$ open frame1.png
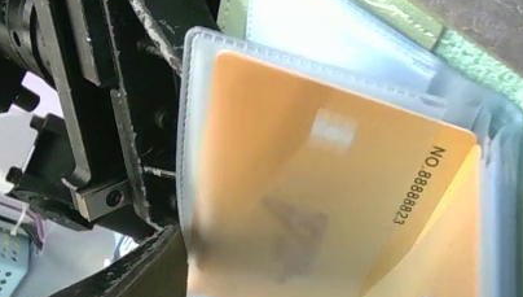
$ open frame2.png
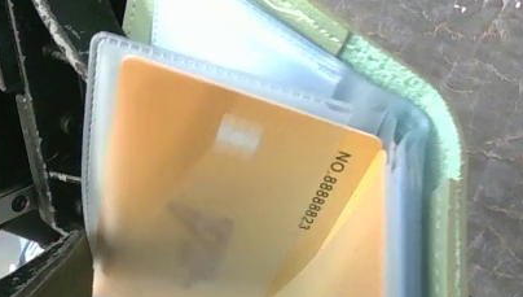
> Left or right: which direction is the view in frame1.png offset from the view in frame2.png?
left
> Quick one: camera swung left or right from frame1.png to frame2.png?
right
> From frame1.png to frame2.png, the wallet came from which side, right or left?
right
